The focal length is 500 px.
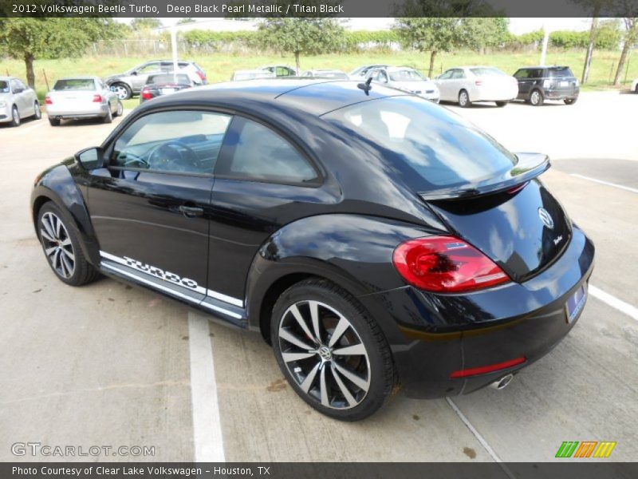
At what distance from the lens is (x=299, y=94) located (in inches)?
114

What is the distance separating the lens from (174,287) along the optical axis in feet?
10.5

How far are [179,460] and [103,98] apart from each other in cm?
1502

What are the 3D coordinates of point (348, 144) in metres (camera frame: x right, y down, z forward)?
(0.15, -0.47, 2.48)

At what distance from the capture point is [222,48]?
47.4 m

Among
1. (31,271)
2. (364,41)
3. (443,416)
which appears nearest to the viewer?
(443,416)

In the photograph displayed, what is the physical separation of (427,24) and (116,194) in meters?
29.1

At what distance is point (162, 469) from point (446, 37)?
30.3m

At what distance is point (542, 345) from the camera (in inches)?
89.8

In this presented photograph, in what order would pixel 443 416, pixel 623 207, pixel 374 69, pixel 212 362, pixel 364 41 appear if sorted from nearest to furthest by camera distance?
pixel 443 416 → pixel 212 362 → pixel 623 207 → pixel 374 69 → pixel 364 41

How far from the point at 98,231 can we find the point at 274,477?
229 cm

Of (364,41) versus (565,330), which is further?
(364,41)

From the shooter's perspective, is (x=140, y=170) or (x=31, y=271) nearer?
(x=140, y=170)

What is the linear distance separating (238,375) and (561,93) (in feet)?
65.0

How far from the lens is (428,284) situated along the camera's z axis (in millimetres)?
2111

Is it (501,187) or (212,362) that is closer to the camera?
(501,187)

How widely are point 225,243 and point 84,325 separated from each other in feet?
4.95

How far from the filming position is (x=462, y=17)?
28875mm

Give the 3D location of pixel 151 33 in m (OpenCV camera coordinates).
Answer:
(-15.98, -19.65, 47.81)

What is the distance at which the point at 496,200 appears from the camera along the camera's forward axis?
2.39 m

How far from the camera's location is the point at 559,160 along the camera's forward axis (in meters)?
8.80

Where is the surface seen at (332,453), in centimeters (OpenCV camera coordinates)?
(7, 102, 238)

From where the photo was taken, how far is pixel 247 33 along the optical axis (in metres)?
47.5
